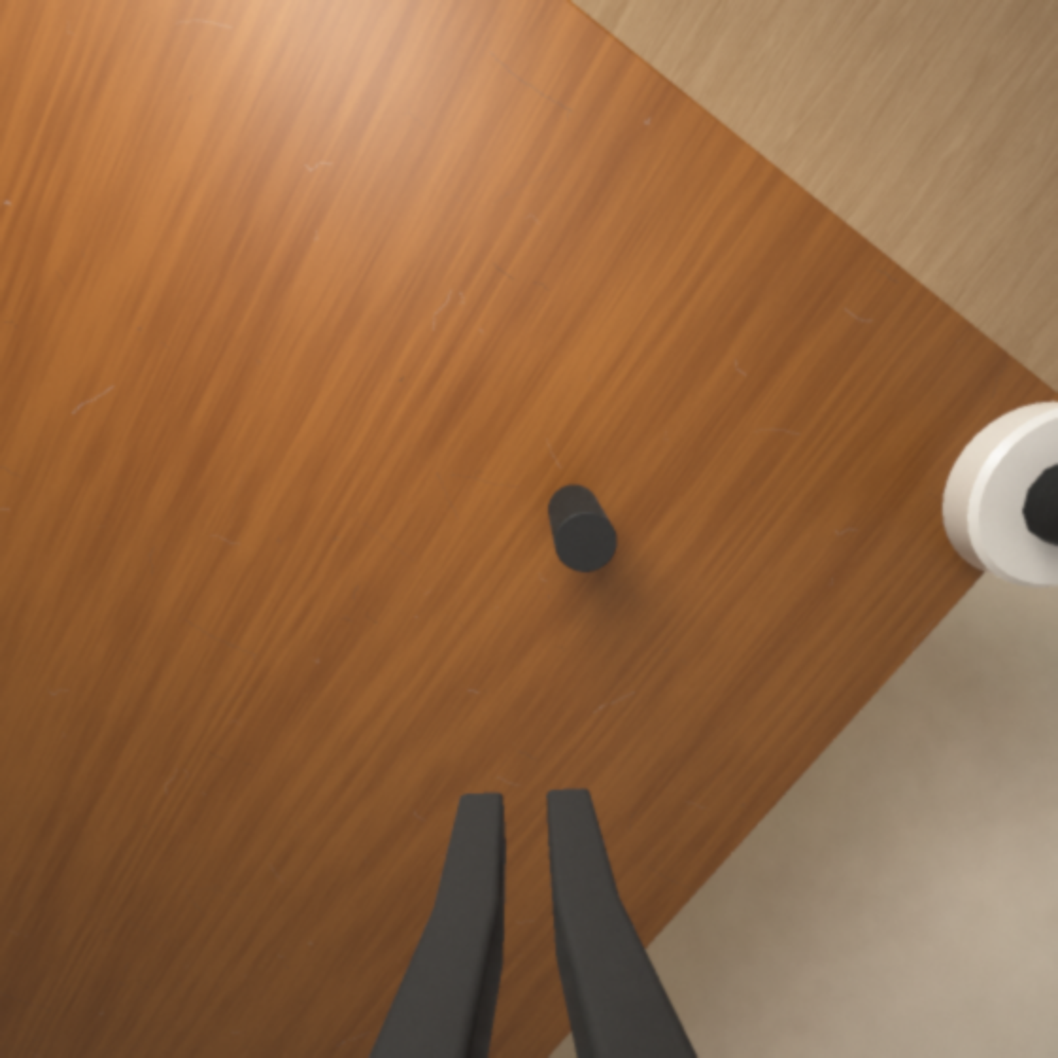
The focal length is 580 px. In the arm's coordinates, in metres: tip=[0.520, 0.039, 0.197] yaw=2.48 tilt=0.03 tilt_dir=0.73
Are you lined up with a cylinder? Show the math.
Cylinder: pixel (580, 529)
Where the gripper would land: (522, 566)
Gap right in the image ≈ 0.025 m
Gap up in the image ≈ 0.035 m
Image right, in the arm's axes = (cos(yaw), sin(yaw)) = (cos(2.48), sin(2.48)) = (-0.789, 0.614)
Image up, in the arm's axes = (-sin(yaw), cos(yaw)) = (-0.614, -0.789)
Move = gap right × image right + gap up × image up = 0.025 × (-0.789, 0.614) + 0.035 × (-0.614, -0.789) = (-0.041, -0.012) m
Goal = tip + move = (0.520, 0.039) + (-0.041, -0.012) = (0.479, 0.027) m
Length of the move = √((-0.041)² + (-0.012)²) = 0.043 m
Lined up (within 0.02 m)? 0.043 ≥ 0.02, so no
